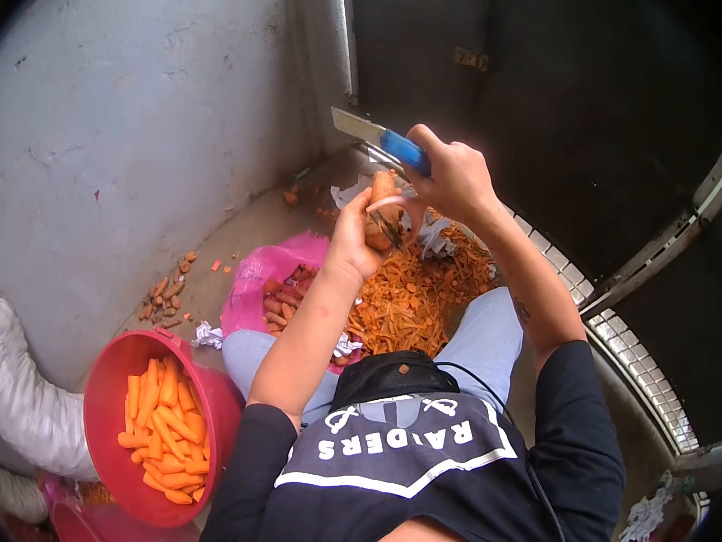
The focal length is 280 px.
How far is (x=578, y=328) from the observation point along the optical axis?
0.876ft

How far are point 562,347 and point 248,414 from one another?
0.401m

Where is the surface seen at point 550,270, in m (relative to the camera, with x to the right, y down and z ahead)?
(0.225, -0.004, 0.272)

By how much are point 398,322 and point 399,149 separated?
733 millimetres

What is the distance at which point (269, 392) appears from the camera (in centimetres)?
30.5

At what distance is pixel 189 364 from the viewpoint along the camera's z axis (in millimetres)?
427

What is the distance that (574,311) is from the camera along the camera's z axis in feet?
0.890

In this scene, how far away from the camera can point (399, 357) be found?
437 millimetres

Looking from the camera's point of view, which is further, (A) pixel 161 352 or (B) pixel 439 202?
(A) pixel 161 352

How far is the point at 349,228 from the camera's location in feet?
1.011

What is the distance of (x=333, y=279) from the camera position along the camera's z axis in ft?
1.010

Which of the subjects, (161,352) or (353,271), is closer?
(353,271)

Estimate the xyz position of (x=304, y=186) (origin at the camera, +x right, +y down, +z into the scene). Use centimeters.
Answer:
(-29.7, -44.7, 139.9)

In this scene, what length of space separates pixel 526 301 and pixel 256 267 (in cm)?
70.5

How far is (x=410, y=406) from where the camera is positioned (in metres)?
0.283

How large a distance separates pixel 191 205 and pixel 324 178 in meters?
0.744

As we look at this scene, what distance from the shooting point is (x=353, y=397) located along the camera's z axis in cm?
41.1

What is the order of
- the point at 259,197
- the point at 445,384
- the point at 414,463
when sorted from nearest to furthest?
1. the point at 414,463
2. the point at 445,384
3. the point at 259,197

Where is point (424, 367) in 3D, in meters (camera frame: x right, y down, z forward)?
(0.106, 0.159, 0.429)

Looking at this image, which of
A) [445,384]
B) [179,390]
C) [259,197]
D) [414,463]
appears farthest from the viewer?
[259,197]

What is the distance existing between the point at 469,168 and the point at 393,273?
0.717 meters

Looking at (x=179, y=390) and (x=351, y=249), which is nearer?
(x=351, y=249)

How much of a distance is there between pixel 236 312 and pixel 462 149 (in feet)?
2.305
